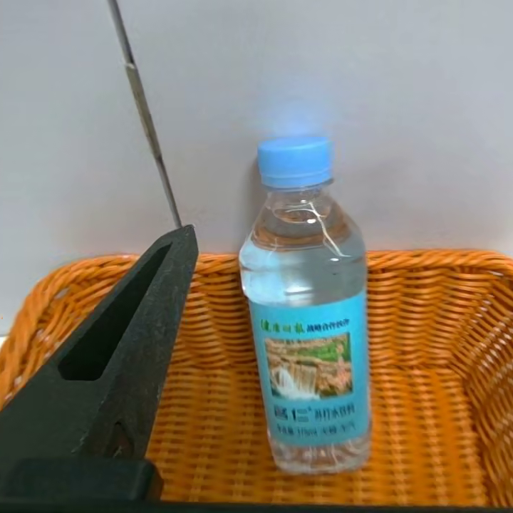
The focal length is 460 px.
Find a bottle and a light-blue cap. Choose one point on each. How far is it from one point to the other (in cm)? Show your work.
Bottle: pixel (304, 250), depth ≈ 21.7 cm
Light-blue cap: pixel (295, 157), depth ≈ 22.0 cm
Gap in the image plane ≈ 4.4 cm
Depth gap = 22.0 - 21.7 = 0.3 cm
Total distance = √(gap in the image plane² + depth gap²) = √(4.4² + 0.3²) = 4.4 cm
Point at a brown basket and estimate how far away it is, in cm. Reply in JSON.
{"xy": [488, 442], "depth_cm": 27.9}
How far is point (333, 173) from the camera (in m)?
0.261
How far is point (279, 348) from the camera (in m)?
0.222
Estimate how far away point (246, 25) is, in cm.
20.0
